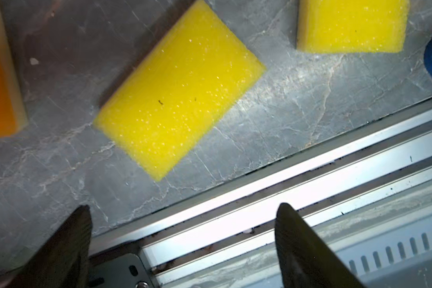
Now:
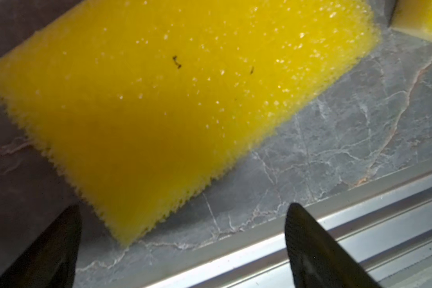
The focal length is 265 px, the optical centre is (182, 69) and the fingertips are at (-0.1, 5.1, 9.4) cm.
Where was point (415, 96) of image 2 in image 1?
[335, 85]
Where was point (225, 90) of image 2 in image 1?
[186, 110]
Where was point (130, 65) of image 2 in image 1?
[143, 107]
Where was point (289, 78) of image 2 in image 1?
[217, 98]
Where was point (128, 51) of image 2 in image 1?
[141, 101]
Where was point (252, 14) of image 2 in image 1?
[190, 74]
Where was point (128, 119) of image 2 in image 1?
[146, 129]
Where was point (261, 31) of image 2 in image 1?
[196, 80]
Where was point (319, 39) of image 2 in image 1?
[228, 77]
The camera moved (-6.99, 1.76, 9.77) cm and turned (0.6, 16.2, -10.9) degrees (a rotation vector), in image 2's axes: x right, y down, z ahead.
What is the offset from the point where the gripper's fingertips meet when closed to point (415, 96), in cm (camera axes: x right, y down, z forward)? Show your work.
In image 1: (335, 85)
Lens distortion: small
With the camera's turn undone = (335, 85) rotated by (-0.6, -16.2, 10.9) degrees = (242, 105)
Shift in x = 242 - 415 = -173 px
Pixels from centre = 242 - 182 = 60 px
Depth = (focal length * move right - pixels from centre * move ahead) / shift = (265 * (-6.99) - 60 * 9.77) / (-173) = (-1852.35 - 586.2) / (-173) = -2438.55 / (-173) = 14.1 cm
Right of the camera = (x - centre x) * depth / focal length = (415 - 182) * 14.1 / 265 = 12.4 cm
Down from the camera = (y - centre y) * depth / focal length = (96 - 69) * 14.1 / 265 = 1.4 cm
From the fingertips = (right, down, depth) - fingertips = (12.4, 1.4, 14.1) - (-0.1, 5.1, 9.4) = (12.5, -3.7, 4.7) cm
Would the fingertips close on that exact spot? no
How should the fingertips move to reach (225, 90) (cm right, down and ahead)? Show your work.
In image 1: (186, 110)
Lens distortion: small
With the camera's turn undone = (186, 110) rotated by (-0.6, -16.2, 10.9) degrees = (101, 107)
Shift in x = 101 - 225 = -124 px
Pixels from centre = 101 - 182 = -81 px
Depth = (focal length * move right - pixels from centre * move ahead) / shift = (265 * (-6.99) - (-81) * 9.77) / (-124) = (-1852.35 - (-791.37)) / (-124) = -1060.98 / (-124) = 8.6 cm
Right of the camera = (x - centre x) * depth / focal length = (225 - 182) * 8.6 / 265 = 1.4 cm
Down from the camera = (y - centre y) * depth / focal length = (90 - 69) * 8.6 / 265 = 0.7 cm
From the fingertips = (right, down, depth) - fingertips = (1.4, 0.7, 8.6) - (-0.1, 5.1, 9.4) = (1.5, -4.4, -0.8) cm
Would the fingertips close on that exact spot? no
